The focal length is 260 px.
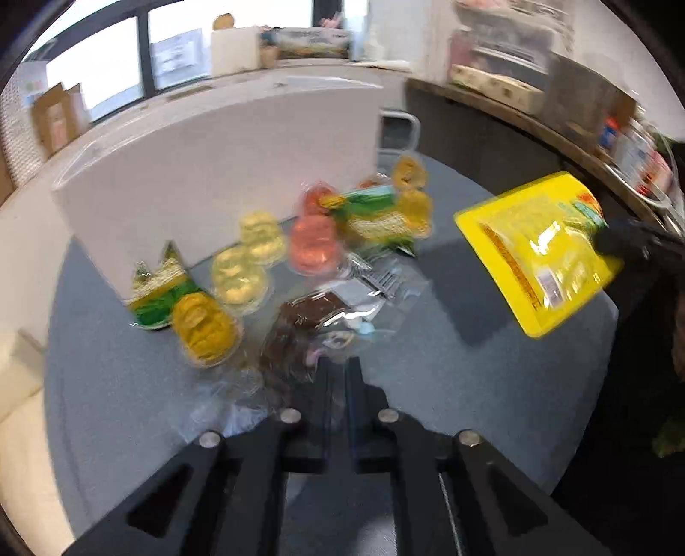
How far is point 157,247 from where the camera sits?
0.164 metres

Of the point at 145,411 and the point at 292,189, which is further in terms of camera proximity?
the point at 292,189

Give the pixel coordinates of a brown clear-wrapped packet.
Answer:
(308, 317)

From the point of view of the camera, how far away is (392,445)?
7.0cm

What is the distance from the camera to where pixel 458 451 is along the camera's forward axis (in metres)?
0.061

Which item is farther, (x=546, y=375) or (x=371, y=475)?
(x=546, y=375)

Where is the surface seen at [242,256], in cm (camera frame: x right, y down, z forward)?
(-6.7, -2.8, 17.4)

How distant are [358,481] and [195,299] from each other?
0.451ft

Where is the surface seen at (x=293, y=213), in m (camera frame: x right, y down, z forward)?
(-0.042, -0.078, 0.238)

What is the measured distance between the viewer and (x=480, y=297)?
187 millimetres

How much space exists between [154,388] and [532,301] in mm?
229

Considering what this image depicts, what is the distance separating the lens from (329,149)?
21.1cm

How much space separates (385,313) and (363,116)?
0.183 m

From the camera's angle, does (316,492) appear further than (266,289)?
No

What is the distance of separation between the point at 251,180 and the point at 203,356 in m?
0.135

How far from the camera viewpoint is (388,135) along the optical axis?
332 mm

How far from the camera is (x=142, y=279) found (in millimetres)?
150

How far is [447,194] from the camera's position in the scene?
286mm
